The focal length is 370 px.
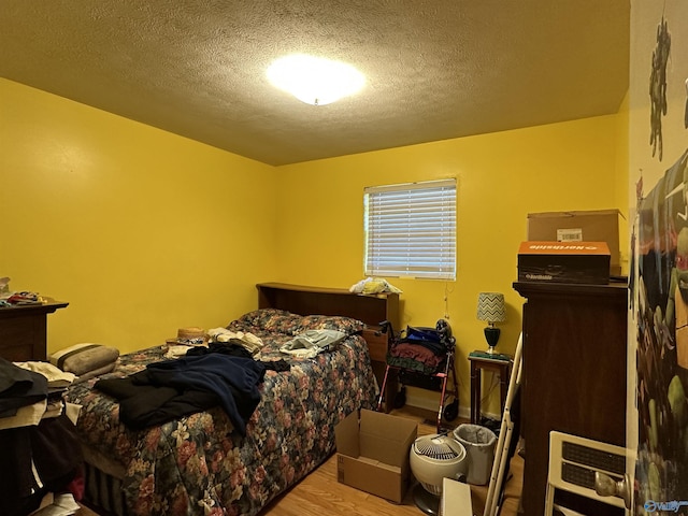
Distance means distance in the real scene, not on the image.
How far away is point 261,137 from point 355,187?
105 cm

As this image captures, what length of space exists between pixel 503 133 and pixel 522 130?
145 mm

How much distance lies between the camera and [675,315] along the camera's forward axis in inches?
19.2

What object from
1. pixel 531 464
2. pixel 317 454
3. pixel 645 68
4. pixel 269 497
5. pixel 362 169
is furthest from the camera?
pixel 362 169

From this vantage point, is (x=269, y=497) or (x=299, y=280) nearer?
(x=269, y=497)

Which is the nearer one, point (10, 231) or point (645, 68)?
point (645, 68)

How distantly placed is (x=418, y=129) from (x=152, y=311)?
268 cm

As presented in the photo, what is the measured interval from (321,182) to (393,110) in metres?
1.50

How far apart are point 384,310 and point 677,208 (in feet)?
10.4

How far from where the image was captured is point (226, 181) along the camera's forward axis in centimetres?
377

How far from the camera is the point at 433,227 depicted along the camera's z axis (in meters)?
3.44

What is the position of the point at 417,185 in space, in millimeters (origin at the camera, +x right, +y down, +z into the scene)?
(689, -679, 3482)

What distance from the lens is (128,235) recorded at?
295 cm

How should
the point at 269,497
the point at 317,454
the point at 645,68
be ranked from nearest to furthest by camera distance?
the point at 645,68
the point at 269,497
the point at 317,454

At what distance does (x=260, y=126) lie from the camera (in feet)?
9.91

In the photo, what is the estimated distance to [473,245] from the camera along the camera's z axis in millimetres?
3215

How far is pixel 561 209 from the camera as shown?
9.39 ft

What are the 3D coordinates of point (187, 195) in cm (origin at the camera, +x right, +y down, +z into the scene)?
(-143, -57, 339)

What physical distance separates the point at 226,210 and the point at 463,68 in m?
2.58

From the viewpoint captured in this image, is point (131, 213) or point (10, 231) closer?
point (10, 231)

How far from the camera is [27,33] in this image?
5.90 feet

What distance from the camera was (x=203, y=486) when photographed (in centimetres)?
170

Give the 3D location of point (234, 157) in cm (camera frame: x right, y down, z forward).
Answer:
(-113, -104, 386)
